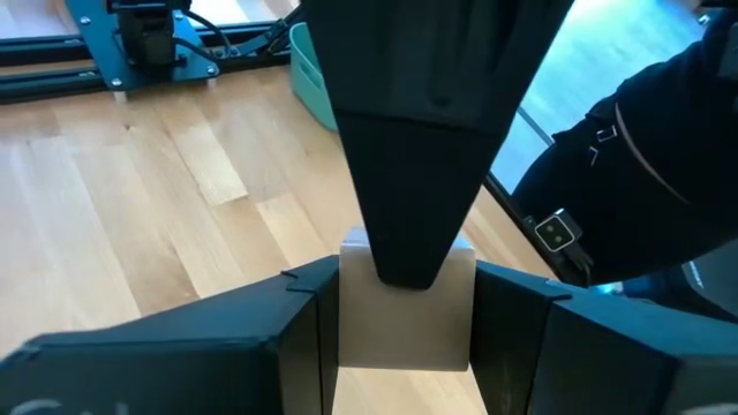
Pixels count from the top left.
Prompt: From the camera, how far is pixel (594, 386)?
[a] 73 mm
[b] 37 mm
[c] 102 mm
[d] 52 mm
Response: d

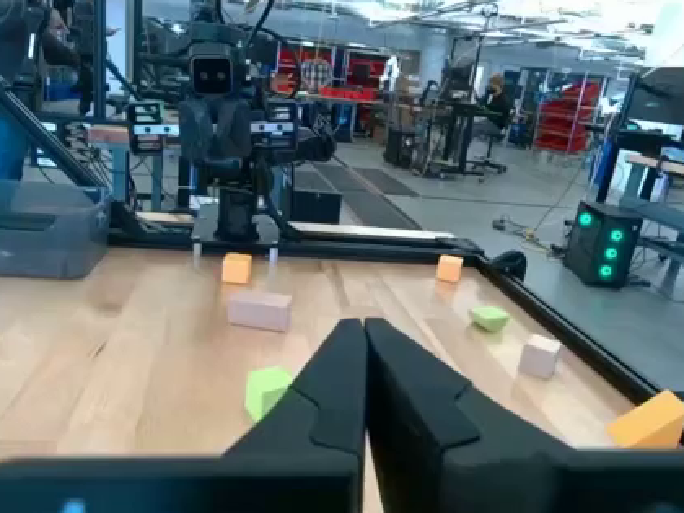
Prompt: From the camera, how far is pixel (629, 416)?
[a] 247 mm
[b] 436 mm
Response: b

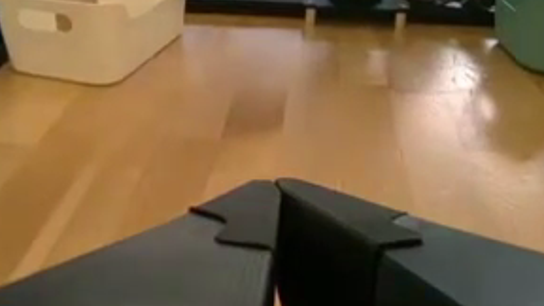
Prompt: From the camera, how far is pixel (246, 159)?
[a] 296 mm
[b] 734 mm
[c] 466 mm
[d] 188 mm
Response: c

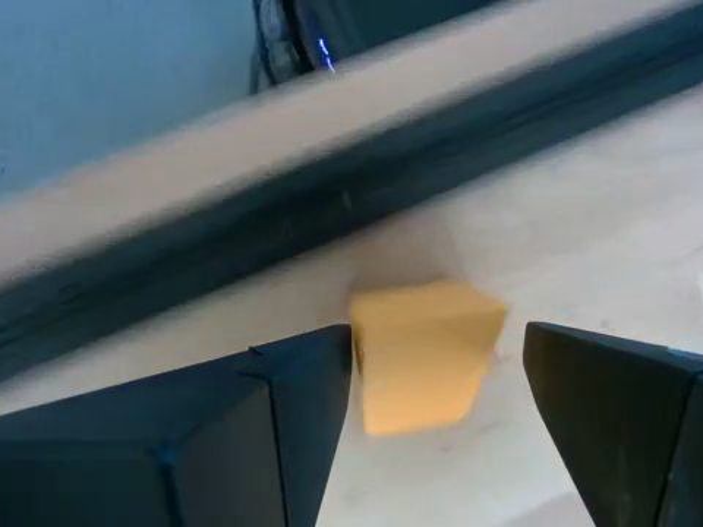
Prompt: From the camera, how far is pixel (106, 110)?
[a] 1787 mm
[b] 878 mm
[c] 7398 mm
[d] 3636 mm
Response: b

